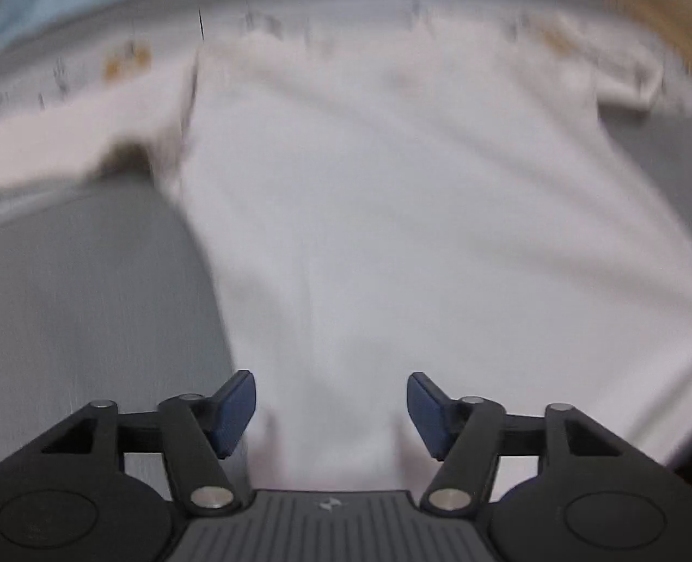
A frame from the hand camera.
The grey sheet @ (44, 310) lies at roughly 226 mm from the camera.
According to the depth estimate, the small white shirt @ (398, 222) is 286 mm from the camera.
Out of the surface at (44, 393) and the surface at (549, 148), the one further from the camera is the surface at (549, 148).
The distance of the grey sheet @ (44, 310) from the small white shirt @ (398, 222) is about 262 mm.
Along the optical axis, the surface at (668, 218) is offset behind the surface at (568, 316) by 80 mm.
